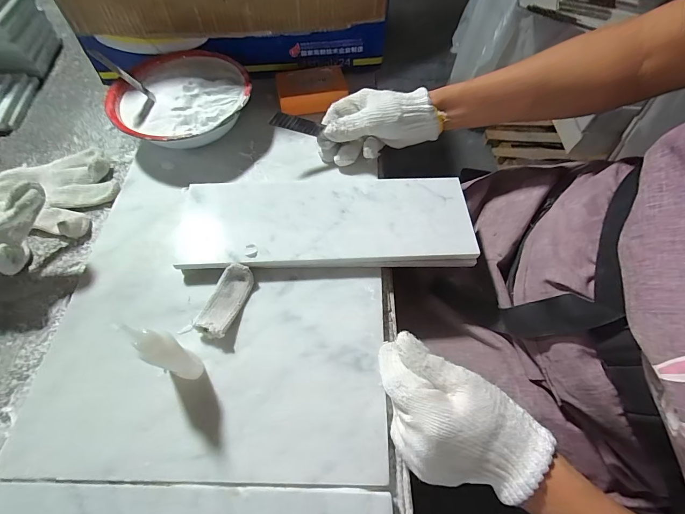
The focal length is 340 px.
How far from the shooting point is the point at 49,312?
331 millimetres

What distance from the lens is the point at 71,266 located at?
0.358 m

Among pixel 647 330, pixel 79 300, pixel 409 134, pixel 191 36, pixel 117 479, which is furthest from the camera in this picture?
pixel 191 36

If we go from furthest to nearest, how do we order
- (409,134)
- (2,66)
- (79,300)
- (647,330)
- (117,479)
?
(2,66) → (409,134) → (79,300) → (117,479) → (647,330)

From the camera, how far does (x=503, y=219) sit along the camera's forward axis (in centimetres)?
39.8

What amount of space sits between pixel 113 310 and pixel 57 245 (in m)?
0.123

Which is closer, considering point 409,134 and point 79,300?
point 79,300

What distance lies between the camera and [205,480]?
10.20 inches

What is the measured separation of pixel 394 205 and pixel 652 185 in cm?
21.0

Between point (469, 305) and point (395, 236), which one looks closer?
point (395, 236)

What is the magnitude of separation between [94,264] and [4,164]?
23.3 cm

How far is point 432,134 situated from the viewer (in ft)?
1.299

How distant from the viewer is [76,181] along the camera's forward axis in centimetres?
39.9

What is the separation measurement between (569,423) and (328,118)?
1.350 feet

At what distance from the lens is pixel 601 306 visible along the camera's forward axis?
0.891 feet

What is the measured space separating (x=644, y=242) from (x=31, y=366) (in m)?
0.493

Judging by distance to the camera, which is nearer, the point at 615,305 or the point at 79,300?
the point at 615,305

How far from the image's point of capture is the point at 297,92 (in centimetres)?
44.4

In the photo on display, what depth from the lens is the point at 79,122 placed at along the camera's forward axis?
18.22 inches

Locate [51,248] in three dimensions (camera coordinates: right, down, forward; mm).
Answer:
(-317, -10, 369)

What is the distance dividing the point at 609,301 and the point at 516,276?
0.104m

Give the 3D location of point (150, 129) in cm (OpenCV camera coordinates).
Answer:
(-22.1, -14.6, 38.9)

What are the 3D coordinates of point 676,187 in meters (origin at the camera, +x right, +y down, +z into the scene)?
(0.198, -0.041, 0.201)
